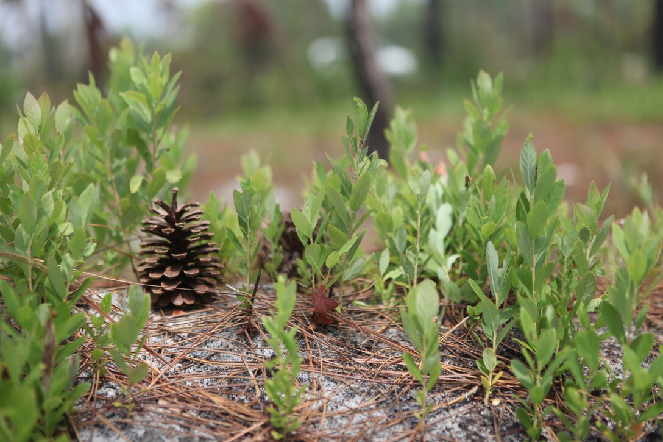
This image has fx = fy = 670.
- Can you tell me whether the green leaf at x=528, y=164 or the pine cone at x=178, y=255 is the bigger object?
= pine cone
- What gripper opening do I need for the pine cone at x=178, y=255? Answer in cm. Digits only.
= 7.9
- Distance, the small seedling at x=284, y=364 to the green leaf at x=528, y=164? Answer in cm. Digits only.
= 27.6
- What would a ruler say the small seedling at x=284, y=364 is, lengthwise? Answer in cm. Digits only.
= 12.0
- Looking at this photo, is the small seedling at x=284, y=364 or the pine cone at x=178, y=255 farther from where the picture was taken?
= pine cone
- How far from the camera would you say the green leaf at x=528, y=164 is? Answer in cm. Digits only.
= 59.0
